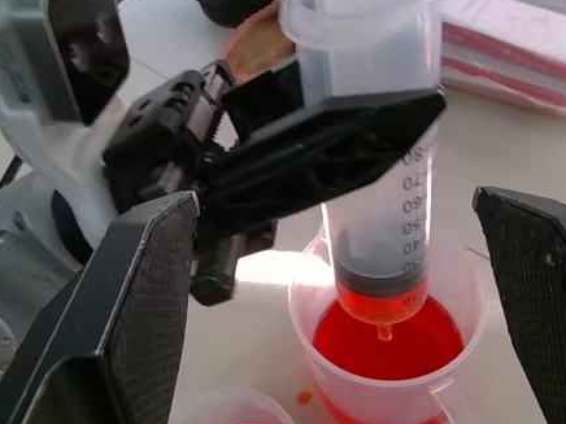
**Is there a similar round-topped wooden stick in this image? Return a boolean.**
false

**What's the distance between the spot at pixel [192, 113] and the spot at pixel [387, 95] (cm)? Digits only.**
6.3

**Locate the syringe and estimate the distance from the camera (cm).**
[375, 230], 16.6 cm

